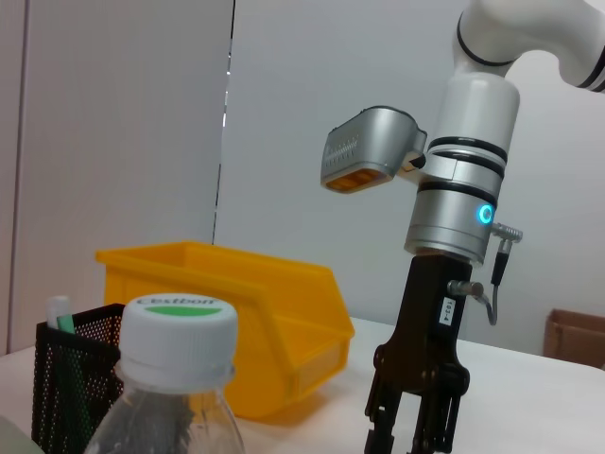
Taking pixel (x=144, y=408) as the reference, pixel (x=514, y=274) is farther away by 2.087 meters.
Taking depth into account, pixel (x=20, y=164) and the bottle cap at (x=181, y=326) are 0.494 meters apart.
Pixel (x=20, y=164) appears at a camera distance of 0.570 meters.
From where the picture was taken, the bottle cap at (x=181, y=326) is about 0.147 meters away.
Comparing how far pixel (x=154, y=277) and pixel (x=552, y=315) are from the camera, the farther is pixel (x=552, y=315).
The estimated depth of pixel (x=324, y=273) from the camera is 0.576 meters.
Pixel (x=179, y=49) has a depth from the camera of 0.785 meters.
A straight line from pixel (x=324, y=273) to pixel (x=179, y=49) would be 0.403 meters long.
